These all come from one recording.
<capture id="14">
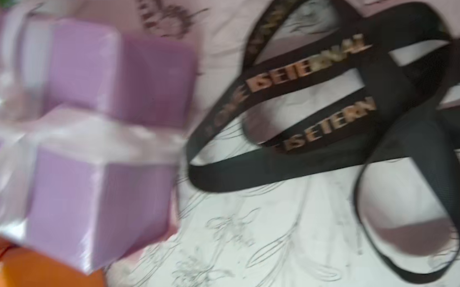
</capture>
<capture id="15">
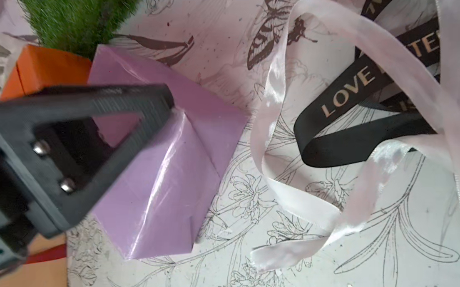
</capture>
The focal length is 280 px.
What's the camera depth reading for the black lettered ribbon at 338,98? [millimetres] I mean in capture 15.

185 mm

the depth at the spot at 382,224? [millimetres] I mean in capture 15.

190 mm

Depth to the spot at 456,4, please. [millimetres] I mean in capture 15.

155 mm

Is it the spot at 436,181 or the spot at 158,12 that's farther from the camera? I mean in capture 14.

the spot at 158,12

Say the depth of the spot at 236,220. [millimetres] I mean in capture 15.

265 mm

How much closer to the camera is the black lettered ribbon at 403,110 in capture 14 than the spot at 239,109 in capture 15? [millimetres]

95 mm

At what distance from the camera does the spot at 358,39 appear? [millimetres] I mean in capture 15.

177 mm

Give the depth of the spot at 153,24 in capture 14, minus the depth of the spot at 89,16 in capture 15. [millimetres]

-126 mm

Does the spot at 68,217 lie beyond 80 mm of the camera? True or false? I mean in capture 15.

true

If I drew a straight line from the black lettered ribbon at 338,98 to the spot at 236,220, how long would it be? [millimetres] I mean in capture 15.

142 mm

